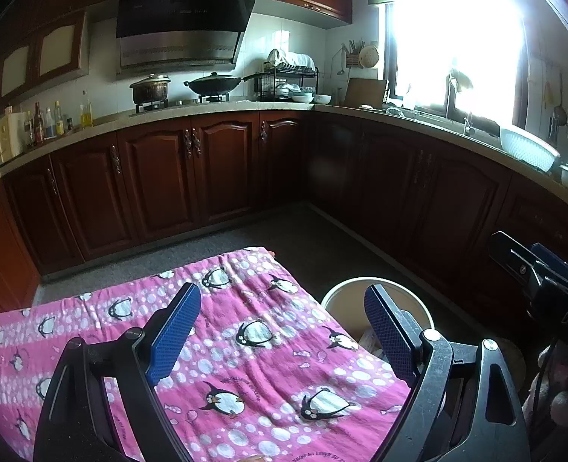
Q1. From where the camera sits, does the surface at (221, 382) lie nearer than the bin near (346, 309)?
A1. yes

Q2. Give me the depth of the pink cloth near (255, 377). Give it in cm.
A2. roughly 25.4 cm

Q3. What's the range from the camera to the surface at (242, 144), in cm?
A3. roughly 126.4 cm

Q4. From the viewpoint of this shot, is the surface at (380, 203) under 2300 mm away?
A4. yes

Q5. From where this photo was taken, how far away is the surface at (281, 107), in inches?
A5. roughly 49.5 in

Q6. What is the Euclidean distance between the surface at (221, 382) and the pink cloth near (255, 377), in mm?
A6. roughly 45 mm

